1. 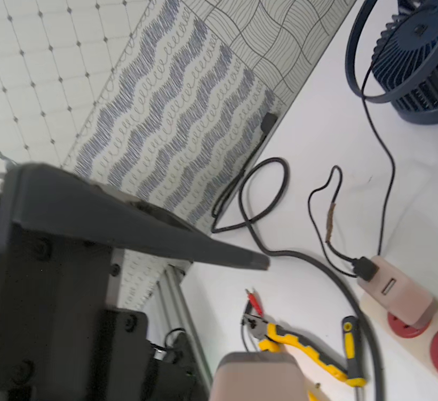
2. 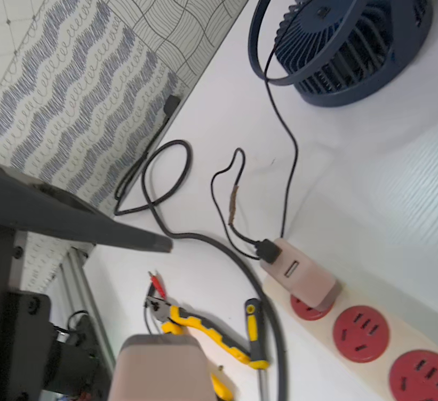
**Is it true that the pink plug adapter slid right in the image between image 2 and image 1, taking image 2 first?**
yes

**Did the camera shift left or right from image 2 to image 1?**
left

